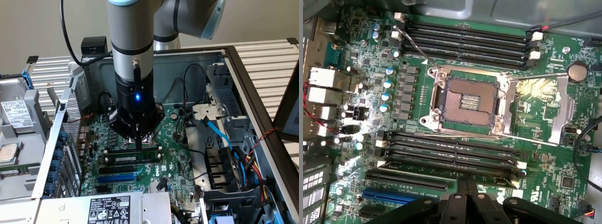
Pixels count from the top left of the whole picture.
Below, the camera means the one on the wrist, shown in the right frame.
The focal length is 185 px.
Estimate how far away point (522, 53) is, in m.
0.203
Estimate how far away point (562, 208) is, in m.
0.201
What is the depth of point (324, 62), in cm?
19.5
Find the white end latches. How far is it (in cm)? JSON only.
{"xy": [521, 164], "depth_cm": 18.6}
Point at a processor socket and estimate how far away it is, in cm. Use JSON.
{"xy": [466, 101], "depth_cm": 20.5}
